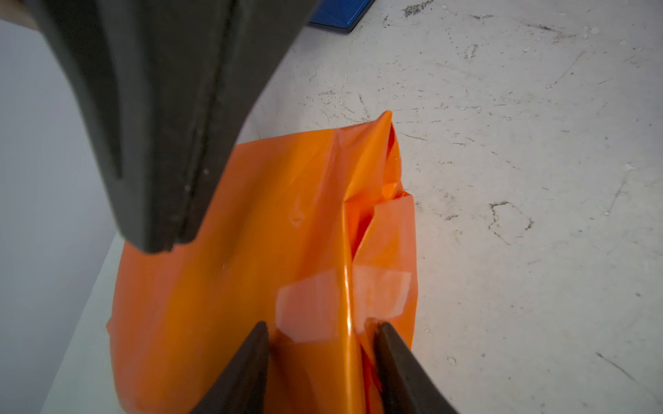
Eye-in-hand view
Looking at this frame, how far are the fingertips from the glossy wrapping paper @ (300, 256)? [m] Round it.
About 0.03 m straight-line.
